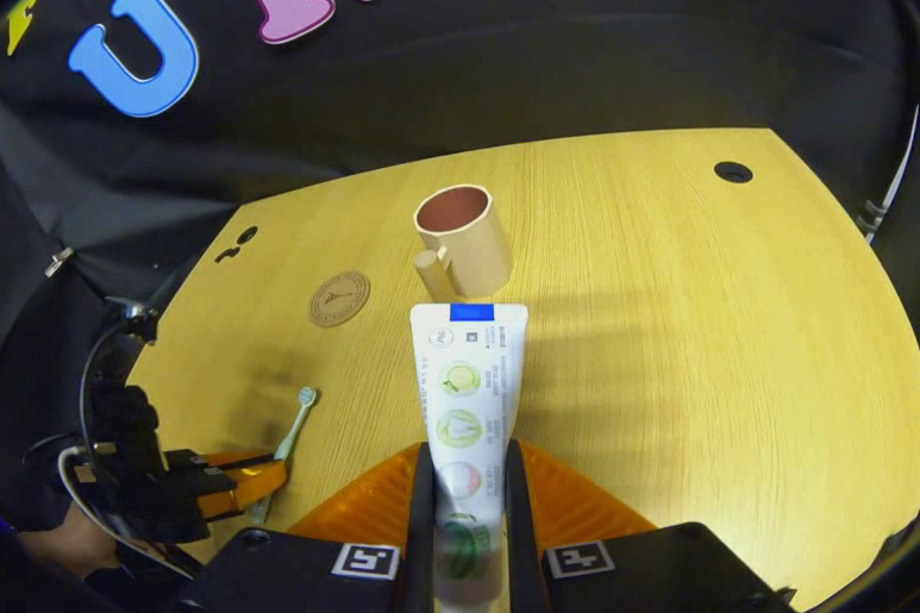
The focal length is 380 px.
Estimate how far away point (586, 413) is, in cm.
27.8
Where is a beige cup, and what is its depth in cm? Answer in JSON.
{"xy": [465, 258], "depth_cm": 36.1}
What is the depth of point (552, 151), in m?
0.570
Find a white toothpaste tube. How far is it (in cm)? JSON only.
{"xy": [470, 336], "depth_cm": 12.4}
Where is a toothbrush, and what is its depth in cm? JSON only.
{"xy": [306, 393], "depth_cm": 36.4}
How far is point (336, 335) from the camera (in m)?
0.423
